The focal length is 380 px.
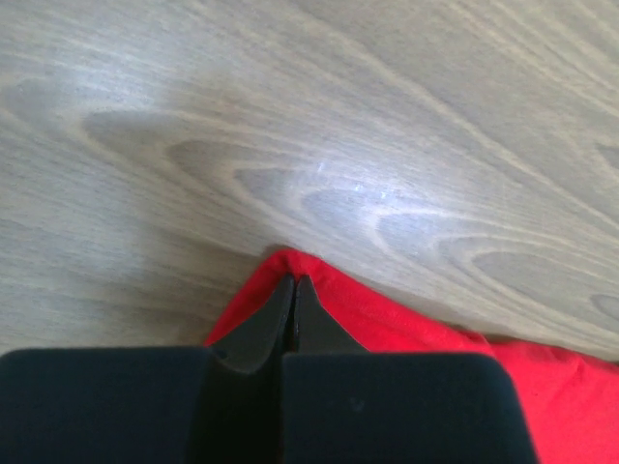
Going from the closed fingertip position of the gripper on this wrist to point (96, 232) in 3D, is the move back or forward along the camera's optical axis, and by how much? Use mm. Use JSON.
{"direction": "back", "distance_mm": 23}

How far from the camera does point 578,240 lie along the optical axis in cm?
20.4

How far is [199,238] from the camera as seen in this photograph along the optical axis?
0.452ft

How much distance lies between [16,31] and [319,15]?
0.305 ft

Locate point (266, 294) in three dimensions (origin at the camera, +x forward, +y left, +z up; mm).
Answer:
(148, 18, -23)

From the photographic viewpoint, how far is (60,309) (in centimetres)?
12.8

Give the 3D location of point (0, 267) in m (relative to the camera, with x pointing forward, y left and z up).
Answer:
(0.120, 0.100, -0.010)

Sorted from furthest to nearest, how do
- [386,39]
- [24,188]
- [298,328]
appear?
1. [386,39]
2. [24,188]
3. [298,328]

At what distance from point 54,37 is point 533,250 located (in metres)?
0.218

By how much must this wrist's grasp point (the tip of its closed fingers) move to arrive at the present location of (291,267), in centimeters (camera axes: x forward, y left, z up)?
(0.0, 0.2, 0.7)

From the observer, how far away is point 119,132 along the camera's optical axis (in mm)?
122

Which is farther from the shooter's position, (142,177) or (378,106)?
(378,106)

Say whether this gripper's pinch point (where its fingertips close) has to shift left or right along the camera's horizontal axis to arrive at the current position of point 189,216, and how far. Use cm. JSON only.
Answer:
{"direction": "left", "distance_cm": 3.7}

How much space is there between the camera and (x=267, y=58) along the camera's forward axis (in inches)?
5.15

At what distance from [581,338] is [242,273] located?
210mm

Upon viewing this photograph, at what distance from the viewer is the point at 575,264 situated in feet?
0.680

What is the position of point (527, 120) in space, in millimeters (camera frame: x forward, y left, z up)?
(173, -100, 54)

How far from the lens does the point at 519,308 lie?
0.201 m

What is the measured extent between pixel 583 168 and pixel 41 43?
235 mm

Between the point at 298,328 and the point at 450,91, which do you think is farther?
the point at 450,91

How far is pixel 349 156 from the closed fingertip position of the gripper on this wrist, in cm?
5.5

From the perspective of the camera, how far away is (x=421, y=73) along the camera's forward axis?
5.93 inches

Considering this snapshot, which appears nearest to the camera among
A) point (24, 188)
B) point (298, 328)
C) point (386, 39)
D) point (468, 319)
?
point (298, 328)

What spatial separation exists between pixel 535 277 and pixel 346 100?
14.0cm

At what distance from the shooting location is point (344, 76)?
141mm

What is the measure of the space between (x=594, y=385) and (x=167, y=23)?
294mm

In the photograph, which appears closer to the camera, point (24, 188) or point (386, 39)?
point (24, 188)
